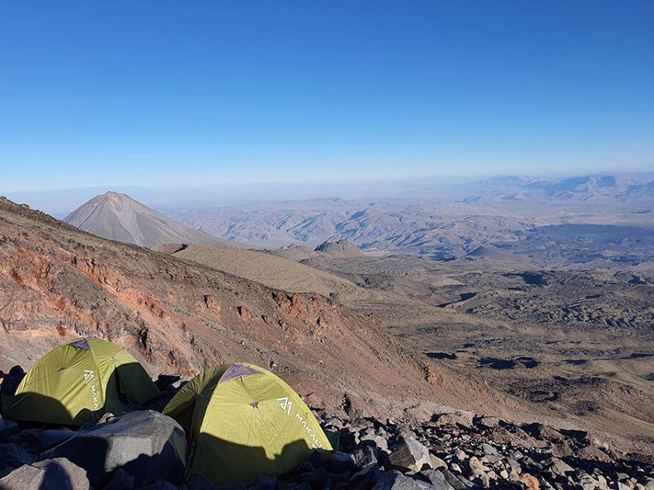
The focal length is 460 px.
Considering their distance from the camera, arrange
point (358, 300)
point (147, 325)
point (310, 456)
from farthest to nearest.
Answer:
point (358, 300) → point (147, 325) → point (310, 456)

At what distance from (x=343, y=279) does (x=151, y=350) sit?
188ft

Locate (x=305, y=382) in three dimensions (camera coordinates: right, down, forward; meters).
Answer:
(-0.86, 5.63, 18.74)

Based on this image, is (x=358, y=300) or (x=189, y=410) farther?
(x=358, y=300)

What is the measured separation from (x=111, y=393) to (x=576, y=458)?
17.5 metres

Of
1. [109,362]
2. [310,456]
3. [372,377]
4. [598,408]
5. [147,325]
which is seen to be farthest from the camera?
[598,408]

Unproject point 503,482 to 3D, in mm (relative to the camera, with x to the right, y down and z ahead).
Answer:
(4133, 5559, 10734)

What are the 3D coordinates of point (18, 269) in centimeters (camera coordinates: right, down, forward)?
(-1045, 85, 1567)

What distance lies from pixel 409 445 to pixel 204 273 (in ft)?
60.8

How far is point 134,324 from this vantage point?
16735 millimetres

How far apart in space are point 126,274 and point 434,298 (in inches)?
2465

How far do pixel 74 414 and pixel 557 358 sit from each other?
47764 mm

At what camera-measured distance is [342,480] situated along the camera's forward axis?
7.74m

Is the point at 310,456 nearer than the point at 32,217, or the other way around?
the point at 310,456

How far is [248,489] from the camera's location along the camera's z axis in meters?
7.30

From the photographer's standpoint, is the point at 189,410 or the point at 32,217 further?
the point at 32,217

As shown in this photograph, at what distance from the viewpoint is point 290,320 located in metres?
23.5

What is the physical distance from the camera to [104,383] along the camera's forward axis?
11365 mm

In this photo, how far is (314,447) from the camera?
974 centimetres

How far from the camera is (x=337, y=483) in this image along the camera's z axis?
25.2 feet

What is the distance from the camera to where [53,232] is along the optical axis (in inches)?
876

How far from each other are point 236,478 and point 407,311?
52586 millimetres

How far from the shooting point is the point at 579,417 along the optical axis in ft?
86.5
